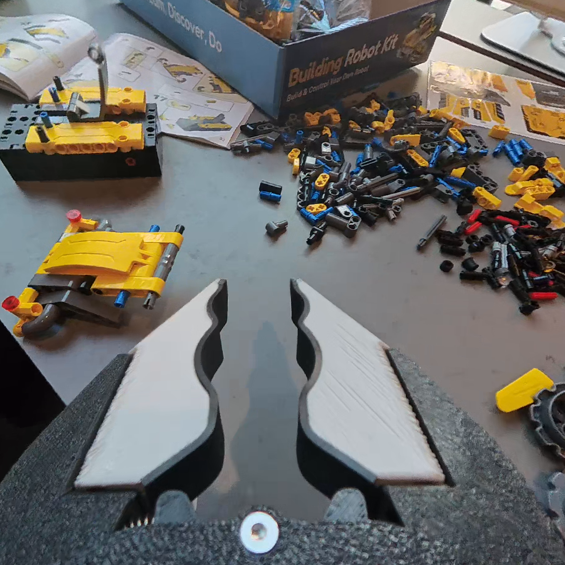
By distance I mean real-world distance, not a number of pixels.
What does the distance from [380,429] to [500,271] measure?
0.685 feet

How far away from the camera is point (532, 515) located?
0.057 metres

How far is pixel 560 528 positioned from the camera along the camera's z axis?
0.140 metres

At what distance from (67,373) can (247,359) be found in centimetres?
9.4

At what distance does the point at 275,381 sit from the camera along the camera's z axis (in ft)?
0.575

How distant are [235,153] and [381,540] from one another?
0.289m

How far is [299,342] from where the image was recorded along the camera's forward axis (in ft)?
0.364

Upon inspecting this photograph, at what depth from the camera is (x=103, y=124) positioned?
0.782 feet

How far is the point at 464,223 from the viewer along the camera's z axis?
26.4 centimetres

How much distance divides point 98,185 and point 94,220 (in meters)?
0.042

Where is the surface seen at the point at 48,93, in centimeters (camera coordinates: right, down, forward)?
(-17.4, -13.7, 25.4)

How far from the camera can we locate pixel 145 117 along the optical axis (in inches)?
10.37

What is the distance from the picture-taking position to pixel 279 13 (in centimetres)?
38.2

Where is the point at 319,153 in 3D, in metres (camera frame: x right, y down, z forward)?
(0.029, -0.105, 0.299)

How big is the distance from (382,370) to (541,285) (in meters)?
0.206

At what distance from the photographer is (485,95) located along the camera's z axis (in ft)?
1.314

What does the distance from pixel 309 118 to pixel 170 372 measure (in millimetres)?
298

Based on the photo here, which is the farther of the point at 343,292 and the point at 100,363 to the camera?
the point at 343,292

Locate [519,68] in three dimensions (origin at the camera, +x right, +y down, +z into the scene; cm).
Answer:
(28.4, -25.4, 45.9)
